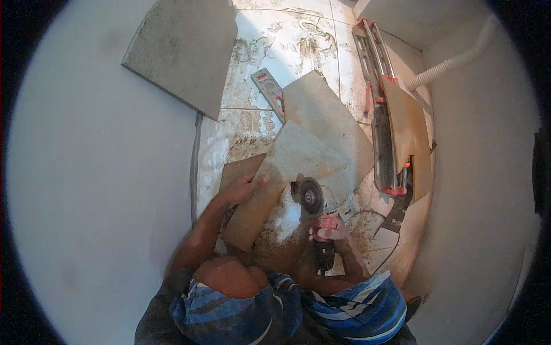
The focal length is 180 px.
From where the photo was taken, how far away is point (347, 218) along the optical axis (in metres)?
0.558

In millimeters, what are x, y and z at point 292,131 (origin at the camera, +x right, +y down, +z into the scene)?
(43, -122, 502)

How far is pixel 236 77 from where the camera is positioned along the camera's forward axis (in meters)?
0.530

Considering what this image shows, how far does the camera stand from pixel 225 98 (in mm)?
533

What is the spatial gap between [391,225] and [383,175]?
0.220m

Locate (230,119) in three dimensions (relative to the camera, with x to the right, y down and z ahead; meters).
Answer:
(-0.152, -0.172, 0.535)

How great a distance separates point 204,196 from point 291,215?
29.4 cm

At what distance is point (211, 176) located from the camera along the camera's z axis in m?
0.543

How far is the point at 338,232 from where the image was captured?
412 millimetres

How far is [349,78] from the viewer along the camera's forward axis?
1.834 feet

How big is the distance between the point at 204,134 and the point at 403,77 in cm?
89.5

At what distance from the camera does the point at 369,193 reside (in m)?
0.589

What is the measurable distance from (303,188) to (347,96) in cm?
38.7

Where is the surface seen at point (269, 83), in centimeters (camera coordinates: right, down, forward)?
(-2.7, -28.9, 51.6)

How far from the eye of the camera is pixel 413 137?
1.602 ft

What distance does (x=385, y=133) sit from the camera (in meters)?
0.579

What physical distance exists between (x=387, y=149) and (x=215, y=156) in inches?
24.61

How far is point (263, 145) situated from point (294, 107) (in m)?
0.150
